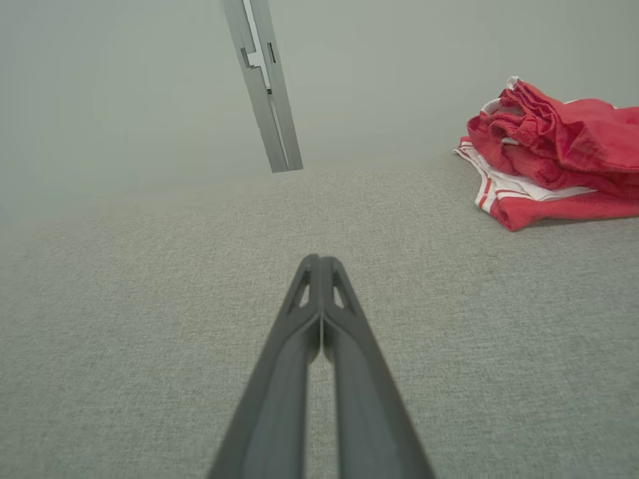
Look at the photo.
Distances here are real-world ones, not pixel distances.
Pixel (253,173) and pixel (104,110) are 35.2 centimetres apart.
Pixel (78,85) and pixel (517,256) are 85.9 centimetres apart.
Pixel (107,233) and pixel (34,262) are 8.3 centimetres apart.
